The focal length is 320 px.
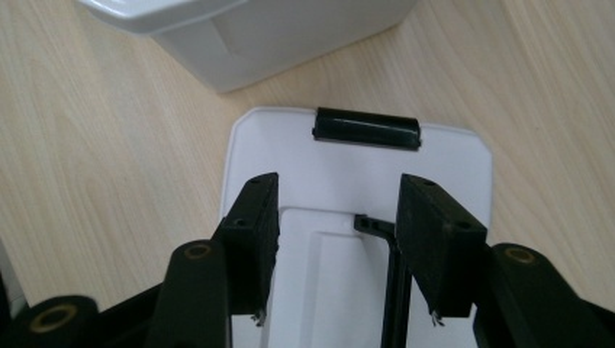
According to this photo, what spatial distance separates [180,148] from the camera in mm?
226

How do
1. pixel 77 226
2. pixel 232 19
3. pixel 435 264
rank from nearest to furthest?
pixel 435 264
pixel 232 19
pixel 77 226

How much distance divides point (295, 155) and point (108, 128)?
13.9 cm

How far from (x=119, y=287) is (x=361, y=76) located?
231mm

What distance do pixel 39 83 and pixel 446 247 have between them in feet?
0.925

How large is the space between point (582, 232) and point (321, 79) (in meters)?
0.228

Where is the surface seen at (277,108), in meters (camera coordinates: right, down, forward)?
(-0.020, -0.044, 0.212)

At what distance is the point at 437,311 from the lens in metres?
0.074

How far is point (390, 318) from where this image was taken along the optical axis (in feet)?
0.538

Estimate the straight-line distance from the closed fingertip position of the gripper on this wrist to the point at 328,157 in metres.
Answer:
0.091

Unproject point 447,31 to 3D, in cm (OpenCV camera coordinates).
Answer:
(10.6, -10.8, 23.7)

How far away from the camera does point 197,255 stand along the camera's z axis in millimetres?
67

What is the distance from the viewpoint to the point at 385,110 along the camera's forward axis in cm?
23.3

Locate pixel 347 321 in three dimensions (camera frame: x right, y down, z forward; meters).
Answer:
(0.026, 0.094, 0.201)

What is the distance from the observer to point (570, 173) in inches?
9.35

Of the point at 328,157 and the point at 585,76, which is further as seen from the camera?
the point at 585,76

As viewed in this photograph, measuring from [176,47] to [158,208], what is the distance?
0.126 meters

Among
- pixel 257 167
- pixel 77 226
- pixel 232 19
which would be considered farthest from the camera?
pixel 77 226

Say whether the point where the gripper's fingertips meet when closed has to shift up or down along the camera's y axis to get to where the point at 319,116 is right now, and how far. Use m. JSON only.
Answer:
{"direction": "up", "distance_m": 0.043}

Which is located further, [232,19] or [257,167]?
[257,167]

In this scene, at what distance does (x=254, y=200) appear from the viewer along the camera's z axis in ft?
0.278

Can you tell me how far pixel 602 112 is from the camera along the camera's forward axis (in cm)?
24.0

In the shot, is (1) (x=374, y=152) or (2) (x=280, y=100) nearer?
(1) (x=374, y=152)

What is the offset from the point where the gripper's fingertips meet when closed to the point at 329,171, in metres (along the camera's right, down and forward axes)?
(0.006, -0.008, 0.090)

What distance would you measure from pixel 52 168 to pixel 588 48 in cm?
40.8

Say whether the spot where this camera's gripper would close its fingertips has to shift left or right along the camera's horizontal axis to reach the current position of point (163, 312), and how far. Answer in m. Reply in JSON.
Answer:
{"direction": "left", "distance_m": 0.033}

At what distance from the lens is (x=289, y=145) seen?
201 millimetres
